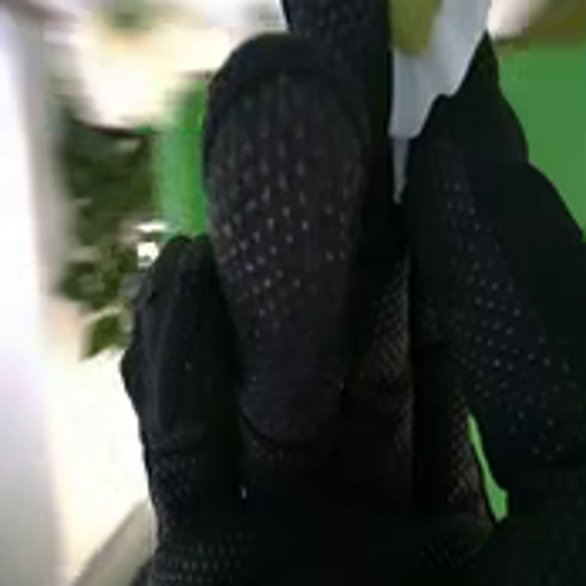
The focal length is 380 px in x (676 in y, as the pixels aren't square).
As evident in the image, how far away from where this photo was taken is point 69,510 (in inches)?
117.29

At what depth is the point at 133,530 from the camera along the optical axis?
12.169 feet

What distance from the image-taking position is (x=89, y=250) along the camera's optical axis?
2.87 meters

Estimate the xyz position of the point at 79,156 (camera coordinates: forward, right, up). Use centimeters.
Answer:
(277.3, -150.4, 54.2)

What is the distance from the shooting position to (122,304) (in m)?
3.01

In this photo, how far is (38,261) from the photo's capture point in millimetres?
2663

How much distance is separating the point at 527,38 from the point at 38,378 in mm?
3165

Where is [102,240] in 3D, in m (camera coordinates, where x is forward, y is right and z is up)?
(2.867, -1.386, 0.215)

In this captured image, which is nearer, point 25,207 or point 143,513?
point 25,207

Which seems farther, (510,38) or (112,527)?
(112,527)

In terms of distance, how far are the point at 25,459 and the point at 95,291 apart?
2.691 feet

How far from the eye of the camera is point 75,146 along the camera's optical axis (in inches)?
108.93

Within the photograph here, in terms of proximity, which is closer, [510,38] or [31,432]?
[510,38]

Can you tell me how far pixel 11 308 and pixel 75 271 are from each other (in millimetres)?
402

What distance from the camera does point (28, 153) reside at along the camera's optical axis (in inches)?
101.51

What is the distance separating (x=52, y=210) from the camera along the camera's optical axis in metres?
2.73

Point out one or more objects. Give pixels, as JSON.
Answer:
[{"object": "white flower", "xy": [439, 62]}]

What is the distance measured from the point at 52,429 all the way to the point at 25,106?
4.122ft
